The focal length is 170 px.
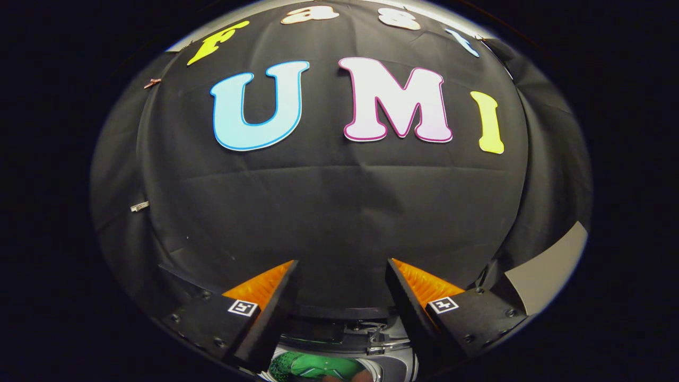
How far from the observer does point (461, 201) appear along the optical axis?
502 mm

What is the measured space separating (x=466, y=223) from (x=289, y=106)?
731 mm

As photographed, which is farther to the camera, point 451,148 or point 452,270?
point 452,270

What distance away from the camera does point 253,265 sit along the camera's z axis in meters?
0.529

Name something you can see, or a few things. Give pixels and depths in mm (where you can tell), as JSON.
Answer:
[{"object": "small square black-and-white marker tag", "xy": [242, 306], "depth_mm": 63}, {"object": "flat pale grey panel", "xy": [551, 266]}, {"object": "washing machine", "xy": [344, 335]}]

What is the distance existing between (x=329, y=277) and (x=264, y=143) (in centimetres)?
53.8

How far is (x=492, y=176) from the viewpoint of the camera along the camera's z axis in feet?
1.561

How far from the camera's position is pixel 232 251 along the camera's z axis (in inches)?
19.94

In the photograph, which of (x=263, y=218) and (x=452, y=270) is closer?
(x=263, y=218)

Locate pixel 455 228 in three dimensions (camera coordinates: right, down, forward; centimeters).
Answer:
(41.2, 12.9, 53.3)

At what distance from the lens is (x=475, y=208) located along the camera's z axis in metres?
0.514

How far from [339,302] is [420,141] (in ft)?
2.449

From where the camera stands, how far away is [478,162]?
45.9cm

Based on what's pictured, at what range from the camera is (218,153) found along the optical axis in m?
0.399

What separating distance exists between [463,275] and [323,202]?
811mm

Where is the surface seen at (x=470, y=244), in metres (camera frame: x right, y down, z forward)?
(0.538, 0.227, 0.568)

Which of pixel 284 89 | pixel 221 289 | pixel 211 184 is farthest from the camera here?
pixel 221 289

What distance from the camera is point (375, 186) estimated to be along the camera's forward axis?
0.466m
